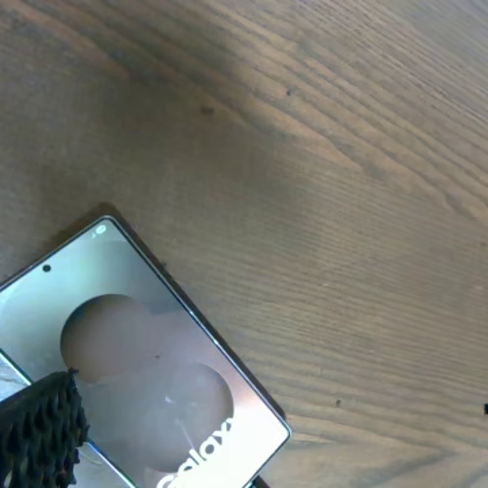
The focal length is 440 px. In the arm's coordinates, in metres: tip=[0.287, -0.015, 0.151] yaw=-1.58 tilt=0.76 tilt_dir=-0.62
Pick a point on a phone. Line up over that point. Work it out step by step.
Phone: pixel (92, 313)
Spot straight below the gripper: (152, 343)
Offset right in the picture ≈ -0.030 m
Offset up in the picture ≈ 0.016 m
Picture right, in the arm's axes = (cos(yaw), sin(yaw)) = (cos(-1.58), sin(-1.58)) = (-0.009, -1.000)
Picture up, in the arm's axes = (-sin(yaw), cos(yaw)) = (1.000, -0.009)
Move = offset right × picture right + offset up × picture up = -0.030 × (-0.009, -1.000) + 0.016 × (1.000, -0.009) = (0.016, 0.030) m
Goal = tip + move = (0.287, -0.015) + (0.016, 0.030) = (0.303, 0.015) m
Length of the move = √(0.016² + 0.030²) = 0.034 m
Lined up to begin with (within 0.02 m)? 0.034 ≥ 0.02, so no
